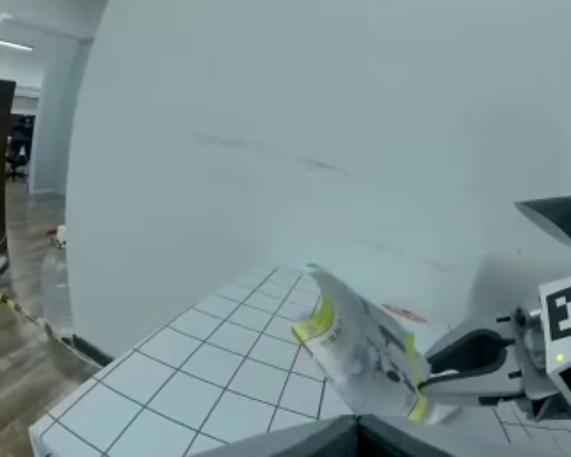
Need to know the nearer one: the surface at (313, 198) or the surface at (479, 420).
surface at (479, 420)
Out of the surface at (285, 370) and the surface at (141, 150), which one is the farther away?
surface at (141, 150)
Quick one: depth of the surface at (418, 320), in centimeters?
59.6
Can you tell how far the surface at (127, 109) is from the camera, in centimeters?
89.1
